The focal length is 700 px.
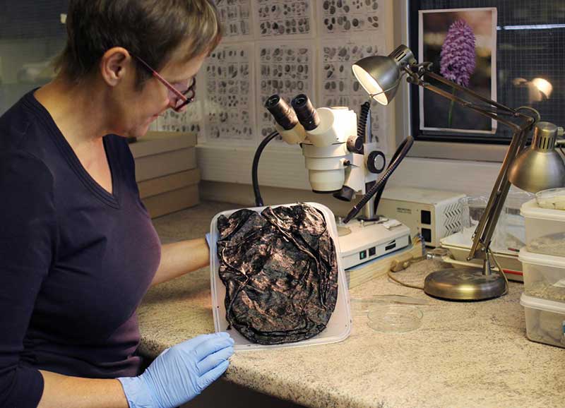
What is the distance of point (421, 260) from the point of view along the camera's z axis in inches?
75.0

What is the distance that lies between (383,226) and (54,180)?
0.95 meters

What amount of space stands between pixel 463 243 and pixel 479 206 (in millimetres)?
224

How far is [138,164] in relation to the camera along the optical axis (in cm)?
248

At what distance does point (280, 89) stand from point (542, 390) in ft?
5.02

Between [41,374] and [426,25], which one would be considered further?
[426,25]

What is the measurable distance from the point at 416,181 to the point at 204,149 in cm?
92

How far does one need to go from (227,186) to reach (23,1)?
3.34 ft

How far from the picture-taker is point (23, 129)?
1195mm

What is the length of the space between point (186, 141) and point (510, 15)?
4.12 ft

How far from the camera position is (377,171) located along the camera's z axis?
1799 millimetres

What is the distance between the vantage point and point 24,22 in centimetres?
259

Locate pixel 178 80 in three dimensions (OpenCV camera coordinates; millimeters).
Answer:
(-188, -223, 1264)

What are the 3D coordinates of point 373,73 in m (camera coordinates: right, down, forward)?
(0.21, -0.30, 1.58)

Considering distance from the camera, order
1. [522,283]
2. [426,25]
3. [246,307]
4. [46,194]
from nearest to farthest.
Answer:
[46,194] < [246,307] < [522,283] < [426,25]

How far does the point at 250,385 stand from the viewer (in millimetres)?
1318

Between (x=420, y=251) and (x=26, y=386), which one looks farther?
(x=420, y=251)

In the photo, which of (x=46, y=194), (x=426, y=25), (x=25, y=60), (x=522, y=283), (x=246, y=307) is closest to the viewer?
(x=46, y=194)

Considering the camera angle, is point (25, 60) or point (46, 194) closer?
point (46, 194)

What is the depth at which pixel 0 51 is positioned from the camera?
8.35 ft

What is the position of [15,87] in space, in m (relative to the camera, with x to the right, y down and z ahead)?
(-0.99, -0.43, 2.59)

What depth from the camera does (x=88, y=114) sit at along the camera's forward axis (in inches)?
49.8

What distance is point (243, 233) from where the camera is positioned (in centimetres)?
158
